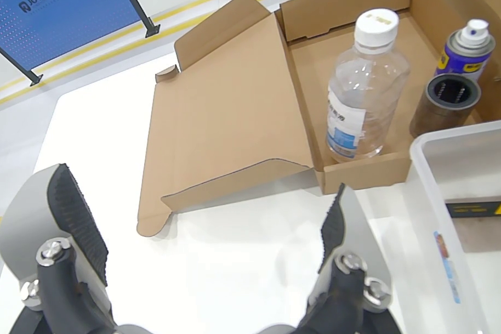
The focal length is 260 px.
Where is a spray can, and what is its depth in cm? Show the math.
Pixel: (469, 47)
Endpoints: (459, 74), (479, 19)
Size in pixels = √((479 − 459)² + (74 − 19)²) = 59 px
True size ≈ 5.4 cm
Depth = focal length × true size ÷ size in pixels = 260 × 5.4 ÷ 59 = 23.8 cm
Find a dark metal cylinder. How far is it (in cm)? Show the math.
Pixel: (449, 97)
Endpoints: (421, 98), (466, 118)
Size in pixels = √((466 − 421)² + (118 − 98)²) = 49 px
True size ≈ 4.9 cm
Depth = focal length × true size ÷ size in pixels = 260 × 4.9 ÷ 49 = 26.0 cm
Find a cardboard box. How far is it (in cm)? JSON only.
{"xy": [243, 113], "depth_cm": 38.1}
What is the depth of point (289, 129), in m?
0.322
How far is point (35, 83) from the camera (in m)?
2.646
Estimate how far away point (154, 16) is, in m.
2.307
